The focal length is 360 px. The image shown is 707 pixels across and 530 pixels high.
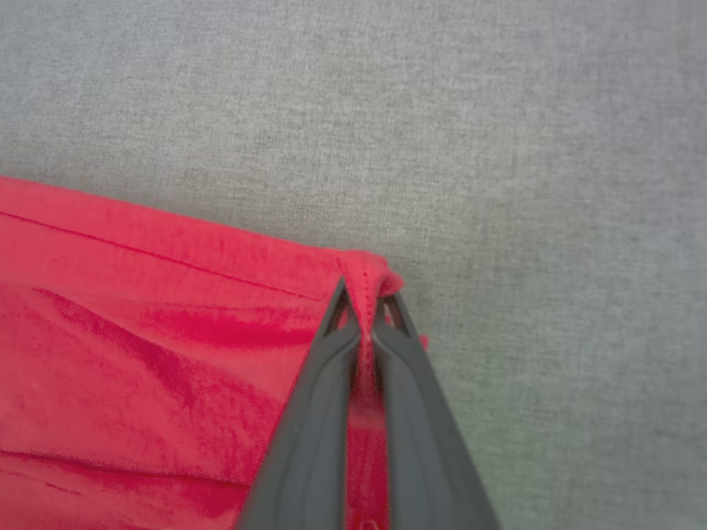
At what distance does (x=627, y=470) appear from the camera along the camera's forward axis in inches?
4.88

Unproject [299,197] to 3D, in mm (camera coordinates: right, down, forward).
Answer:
(-23, -29, 154)

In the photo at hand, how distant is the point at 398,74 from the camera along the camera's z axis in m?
0.157

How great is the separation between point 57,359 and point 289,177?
133mm

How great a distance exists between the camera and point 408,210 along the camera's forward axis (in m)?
0.145

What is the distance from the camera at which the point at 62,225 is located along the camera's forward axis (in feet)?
0.519

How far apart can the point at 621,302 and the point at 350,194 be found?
0.111 m

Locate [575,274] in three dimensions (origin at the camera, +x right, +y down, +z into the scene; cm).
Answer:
(8.3, 0.4, 13.2)

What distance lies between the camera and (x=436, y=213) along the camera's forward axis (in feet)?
0.471

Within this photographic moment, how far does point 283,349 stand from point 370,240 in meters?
0.054

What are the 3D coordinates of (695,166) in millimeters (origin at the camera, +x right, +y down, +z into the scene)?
(131, -38, 131)

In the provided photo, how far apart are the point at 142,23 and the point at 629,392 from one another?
0.912 feet

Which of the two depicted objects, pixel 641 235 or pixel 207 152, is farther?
pixel 207 152

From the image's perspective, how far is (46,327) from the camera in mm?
165

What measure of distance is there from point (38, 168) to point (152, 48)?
83mm

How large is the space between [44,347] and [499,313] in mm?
199

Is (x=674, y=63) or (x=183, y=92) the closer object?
(x=674, y=63)

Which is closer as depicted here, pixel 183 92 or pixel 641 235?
pixel 641 235

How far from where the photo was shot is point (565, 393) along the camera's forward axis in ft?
0.423

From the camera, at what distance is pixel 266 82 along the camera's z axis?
0.166m

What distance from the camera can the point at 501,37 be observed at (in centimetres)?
15.2
